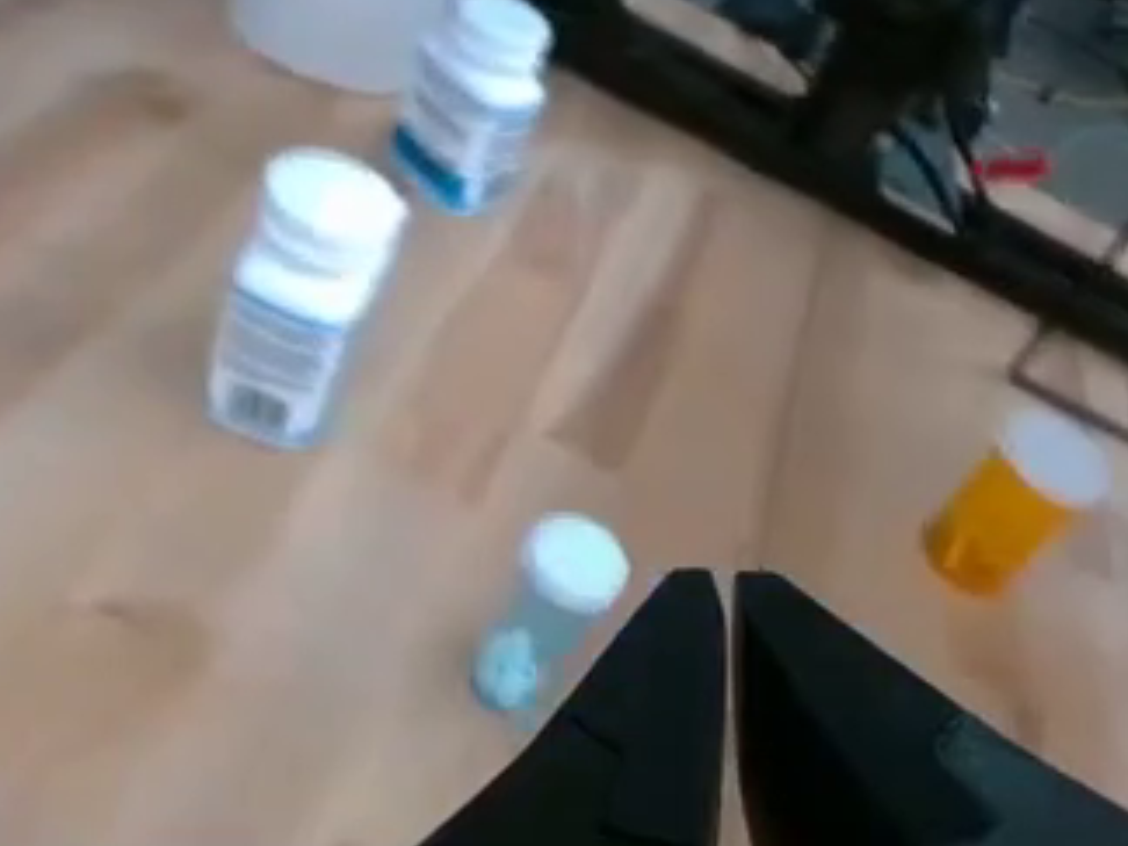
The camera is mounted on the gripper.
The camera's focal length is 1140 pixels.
If a cover slid in from the right edge of the image, would the small white-capped bottle @ <572, 565> be hidden after or before the small white bottle @ <335, 207>?
Answer: Before
Which way would a fan aimed from the small white-capped bottle @ <572, 565> at the small white bottle @ <335, 207> push the air, right or left as seen by the camera?
Answer: Left
